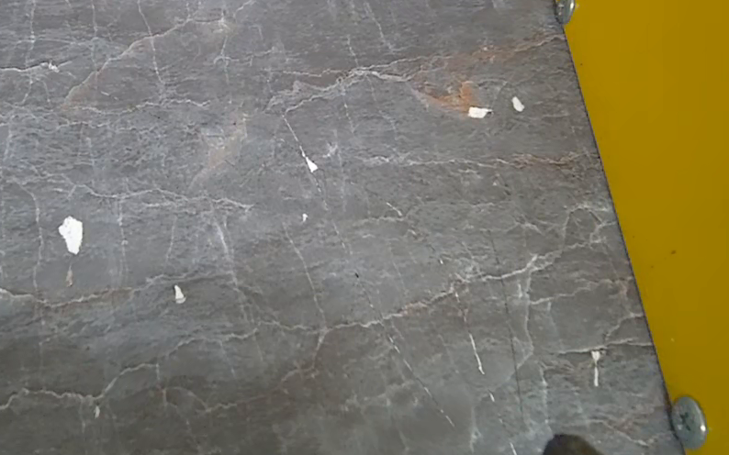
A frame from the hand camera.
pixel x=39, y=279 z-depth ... 15.2cm.
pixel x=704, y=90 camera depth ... 17.0cm.
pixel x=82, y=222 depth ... 16.1cm.
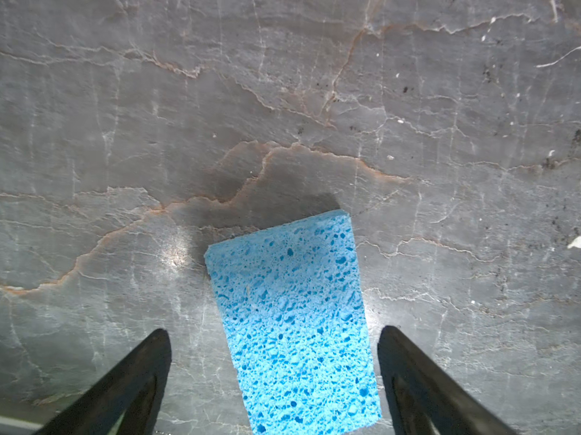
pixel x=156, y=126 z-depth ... 11.5cm.
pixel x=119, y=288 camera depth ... 12.6cm.
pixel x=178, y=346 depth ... 13.7cm.
